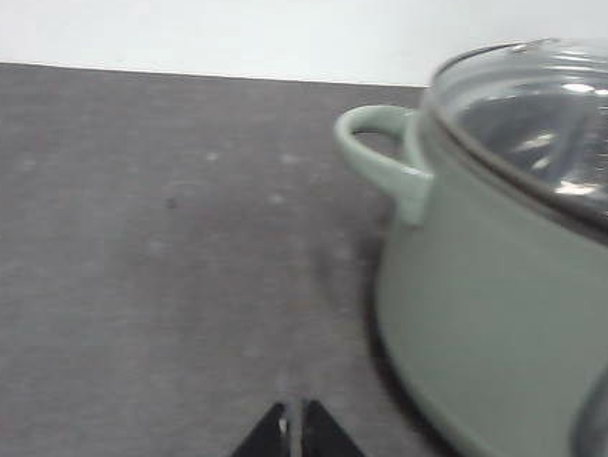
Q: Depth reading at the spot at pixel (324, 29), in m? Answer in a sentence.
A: From the lens, the spot at pixel (324, 29) is about 0.711 meters away.
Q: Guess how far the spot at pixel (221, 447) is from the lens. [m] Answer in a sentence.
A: Looking through the camera, the spot at pixel (221, 447) is about 0.287 meters away.
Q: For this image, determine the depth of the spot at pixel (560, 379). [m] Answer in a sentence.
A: The distance from the camera to the spot at pixel (560, 379) comes out to 0.218 meters.
